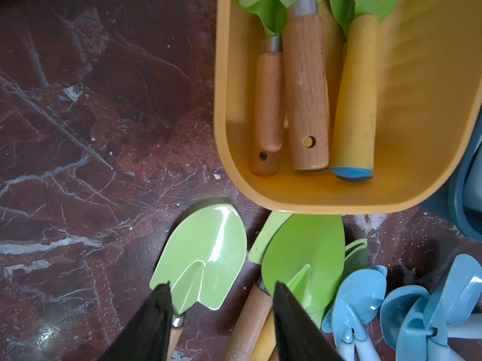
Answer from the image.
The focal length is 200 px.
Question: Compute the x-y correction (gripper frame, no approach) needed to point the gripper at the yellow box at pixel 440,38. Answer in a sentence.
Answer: Move 15.4 cm to the right and 10.7 cm up.

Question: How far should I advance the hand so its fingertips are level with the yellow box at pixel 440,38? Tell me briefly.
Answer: 10.6 cm more.

